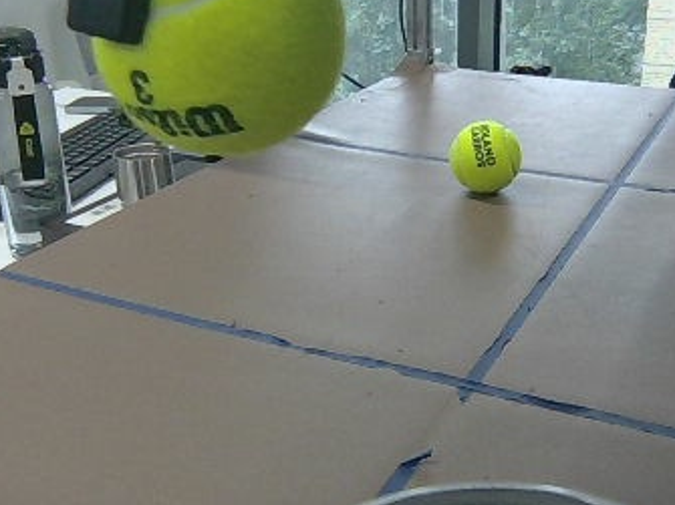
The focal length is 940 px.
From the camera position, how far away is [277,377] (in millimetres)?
607

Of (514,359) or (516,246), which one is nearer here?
(514,359)

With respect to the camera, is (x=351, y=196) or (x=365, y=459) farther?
(x=351, y=196)

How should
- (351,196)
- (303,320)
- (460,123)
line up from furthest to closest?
1. (460,123)
2. (351,196)
3. (303,320)

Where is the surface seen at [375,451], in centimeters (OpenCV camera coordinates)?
(2.2, 11.2, 52.6)

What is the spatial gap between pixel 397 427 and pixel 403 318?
0.442 feet

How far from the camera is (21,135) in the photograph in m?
0.974

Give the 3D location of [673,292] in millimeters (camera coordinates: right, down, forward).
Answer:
(253, 31, 686)

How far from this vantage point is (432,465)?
512mm

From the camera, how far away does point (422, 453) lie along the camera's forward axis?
1.718 ft

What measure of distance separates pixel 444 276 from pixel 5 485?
1.150ft

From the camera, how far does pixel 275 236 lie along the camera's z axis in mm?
821

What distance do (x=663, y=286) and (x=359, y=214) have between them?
0.940 ft

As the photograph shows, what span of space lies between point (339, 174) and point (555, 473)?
52.2 cm

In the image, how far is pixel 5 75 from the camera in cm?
95.7

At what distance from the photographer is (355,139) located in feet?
3.529

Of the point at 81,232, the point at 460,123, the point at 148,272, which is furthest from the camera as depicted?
the point at 460,123

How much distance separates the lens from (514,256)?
0.760 m

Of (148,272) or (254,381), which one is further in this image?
(148,272)

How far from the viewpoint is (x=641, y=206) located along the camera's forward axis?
851 mm

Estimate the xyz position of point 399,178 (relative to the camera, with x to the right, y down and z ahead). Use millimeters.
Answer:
(63, -76, 947)

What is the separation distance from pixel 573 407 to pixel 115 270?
0.389 meters

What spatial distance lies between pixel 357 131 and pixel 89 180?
1.097 feet
